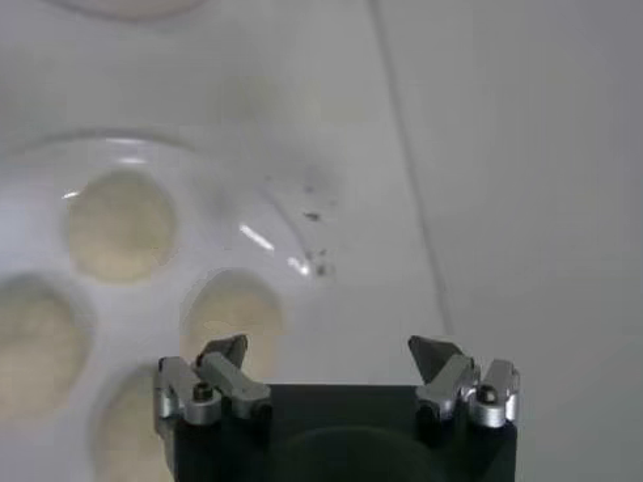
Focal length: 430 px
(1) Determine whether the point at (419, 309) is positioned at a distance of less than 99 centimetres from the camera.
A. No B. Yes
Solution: B
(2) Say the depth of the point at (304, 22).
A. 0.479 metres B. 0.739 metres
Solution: A
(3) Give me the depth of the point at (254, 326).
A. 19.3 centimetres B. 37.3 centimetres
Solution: B
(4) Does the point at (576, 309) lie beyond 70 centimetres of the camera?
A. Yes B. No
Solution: B
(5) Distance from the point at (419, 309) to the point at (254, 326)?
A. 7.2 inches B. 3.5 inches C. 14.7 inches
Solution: A
